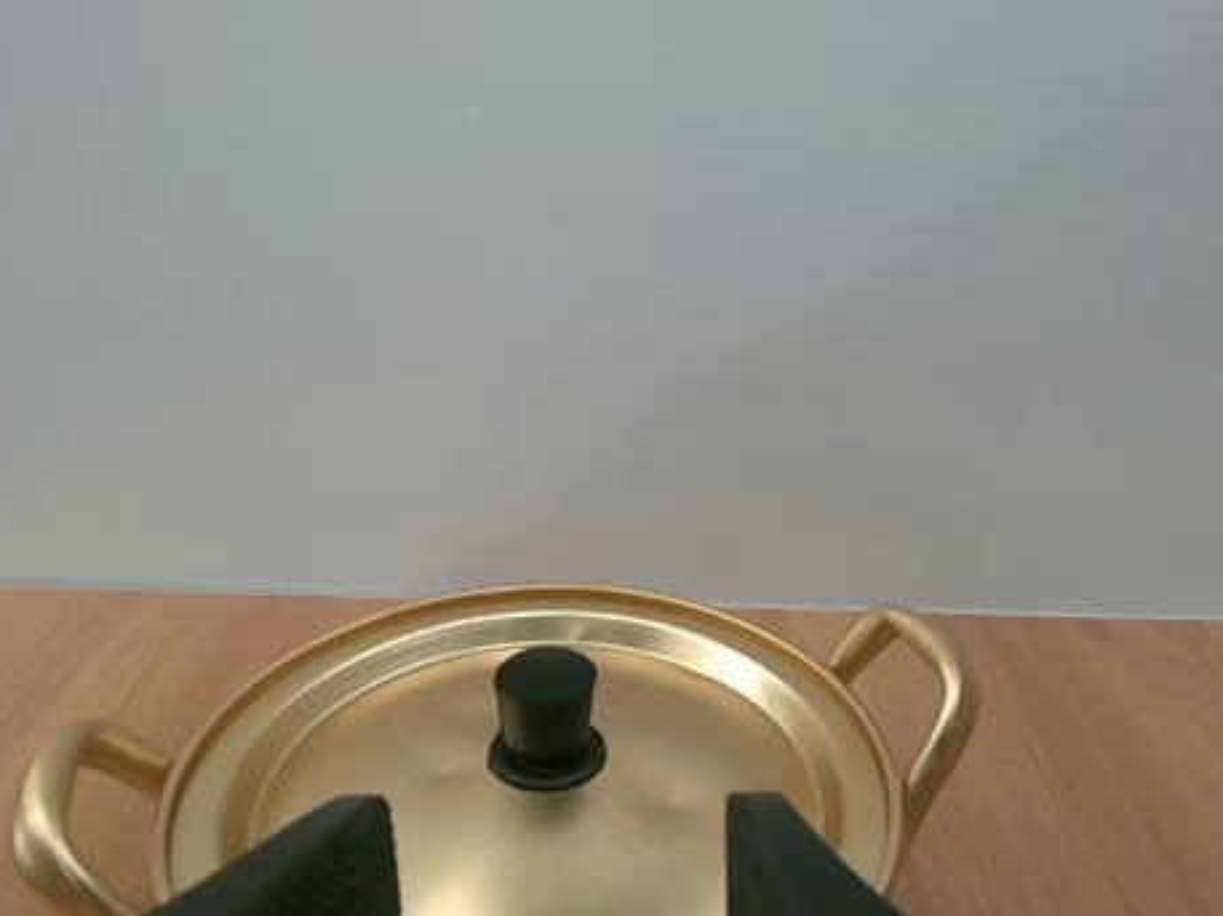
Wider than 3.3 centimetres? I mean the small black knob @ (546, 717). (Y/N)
N.
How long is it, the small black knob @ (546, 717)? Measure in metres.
Roughly 0.032 metres.
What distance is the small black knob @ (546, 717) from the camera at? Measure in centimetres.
Estimated at 22.6 centimetres.
